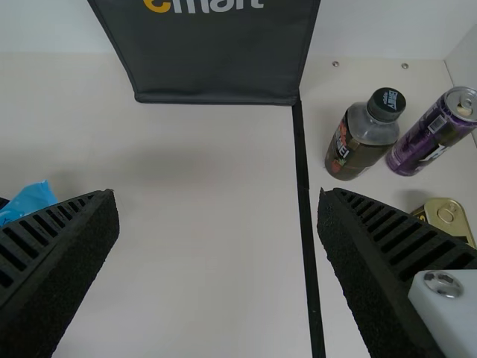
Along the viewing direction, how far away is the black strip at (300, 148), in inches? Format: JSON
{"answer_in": 20.0}
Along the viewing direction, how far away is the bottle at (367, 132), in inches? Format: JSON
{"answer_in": 14.5}
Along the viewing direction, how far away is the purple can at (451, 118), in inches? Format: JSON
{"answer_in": 14.2}
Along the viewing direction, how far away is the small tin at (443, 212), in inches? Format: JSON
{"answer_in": 16.3}
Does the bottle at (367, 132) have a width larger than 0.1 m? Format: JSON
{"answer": false}
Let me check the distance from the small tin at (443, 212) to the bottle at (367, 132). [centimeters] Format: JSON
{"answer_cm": 17.3}
